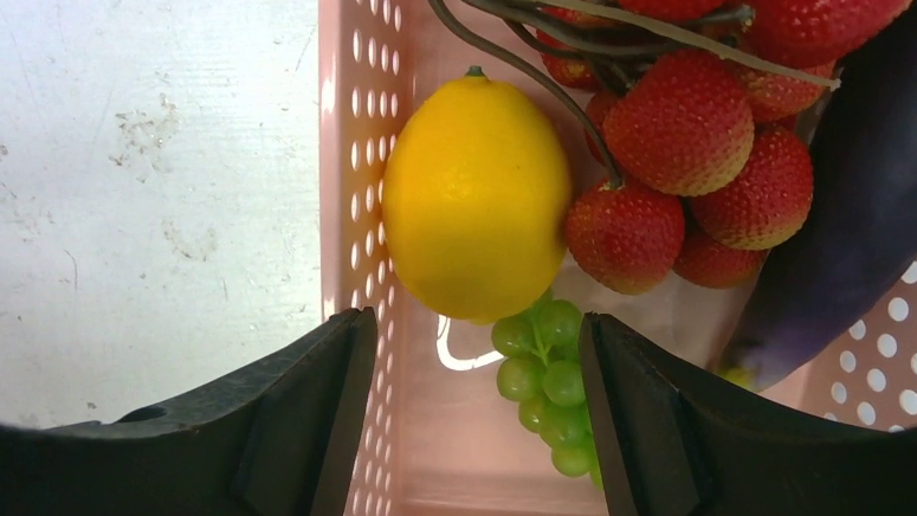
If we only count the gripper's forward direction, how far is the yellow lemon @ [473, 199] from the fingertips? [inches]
1.2 inches

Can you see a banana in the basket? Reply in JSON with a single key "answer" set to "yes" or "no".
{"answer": "no"}

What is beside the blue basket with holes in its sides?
The basket with holes is pink rather than blue, and beside it is a whitish surface with some marks on it.

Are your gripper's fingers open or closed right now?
Your gripper's fingers are open, with a gap between them.

